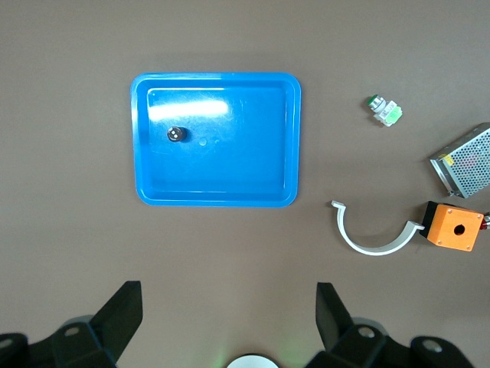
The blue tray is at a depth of 0.62 m.
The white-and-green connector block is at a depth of 0.57 m.
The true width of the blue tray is 0.33 m.
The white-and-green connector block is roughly 0.04 m across.
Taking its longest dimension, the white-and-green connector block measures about 0.07 m.
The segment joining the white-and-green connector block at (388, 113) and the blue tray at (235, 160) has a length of 0.31 m.
